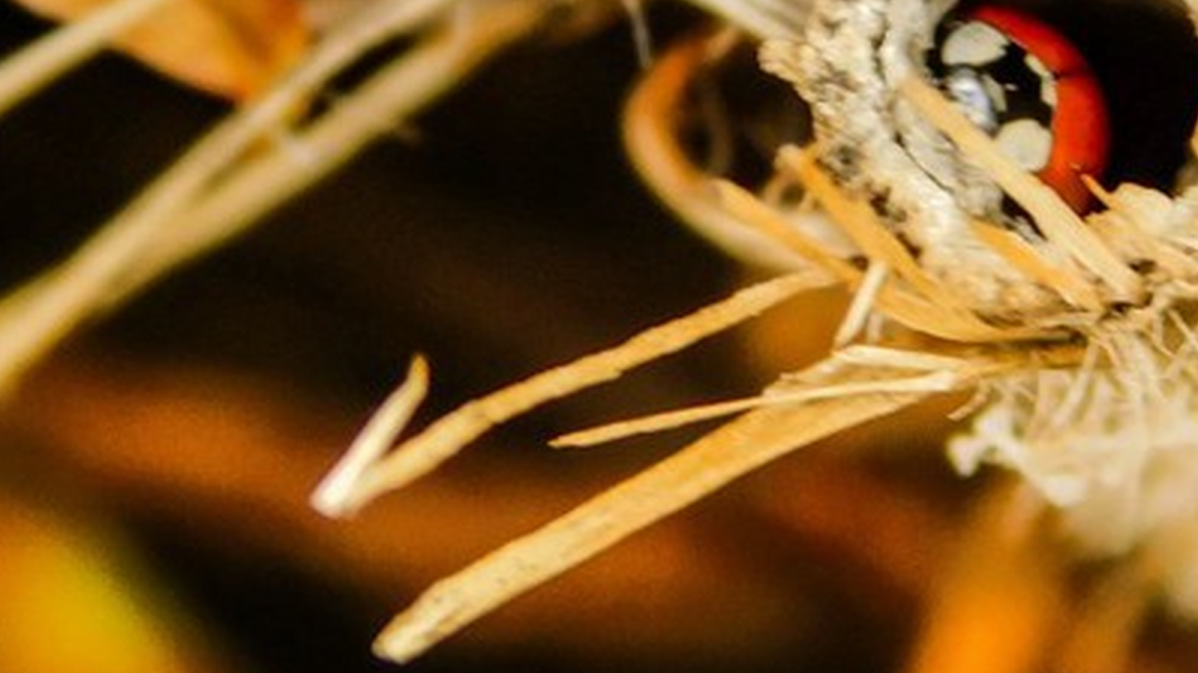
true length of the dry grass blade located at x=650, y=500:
1.6cm
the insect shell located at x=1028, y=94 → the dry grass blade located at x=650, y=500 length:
1.4cm
